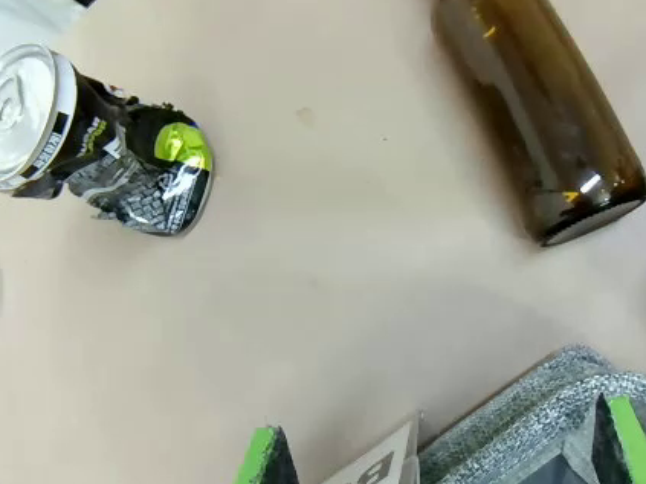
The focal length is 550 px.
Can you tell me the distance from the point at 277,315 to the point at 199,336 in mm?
45

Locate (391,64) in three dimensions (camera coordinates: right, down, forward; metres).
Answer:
(0.034, -0.090, 0.270)

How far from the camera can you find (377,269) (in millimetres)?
255

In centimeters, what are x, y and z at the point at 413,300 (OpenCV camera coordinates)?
(4.1, 2.6, 24.8)

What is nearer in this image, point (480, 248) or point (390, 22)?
point (480, 248)

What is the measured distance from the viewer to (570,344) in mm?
223

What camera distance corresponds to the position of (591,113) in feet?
0.629

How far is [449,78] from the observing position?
0.259 metres

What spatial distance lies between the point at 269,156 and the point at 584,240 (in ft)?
0.522

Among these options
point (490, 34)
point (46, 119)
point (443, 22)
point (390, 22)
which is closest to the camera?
point (46, 119)

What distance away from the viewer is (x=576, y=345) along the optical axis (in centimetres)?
22.2

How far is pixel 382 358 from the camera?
24.8 cm

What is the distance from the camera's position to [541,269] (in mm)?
233

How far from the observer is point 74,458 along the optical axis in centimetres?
29.2

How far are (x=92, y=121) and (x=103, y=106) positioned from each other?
0.43 inches

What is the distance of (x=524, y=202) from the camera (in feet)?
0.708

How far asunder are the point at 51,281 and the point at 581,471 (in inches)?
12.17

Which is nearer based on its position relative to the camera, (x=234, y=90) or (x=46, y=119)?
(x=46, y=119)

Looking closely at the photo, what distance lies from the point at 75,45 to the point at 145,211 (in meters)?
0.166

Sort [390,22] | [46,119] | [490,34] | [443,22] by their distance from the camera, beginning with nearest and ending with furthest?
[46,119]
[490,34]
[443,22]
[390,22]

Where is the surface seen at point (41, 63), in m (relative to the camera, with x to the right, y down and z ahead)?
(-0.101, -0.065, 0.174)

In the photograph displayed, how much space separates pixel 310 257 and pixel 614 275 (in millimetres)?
142
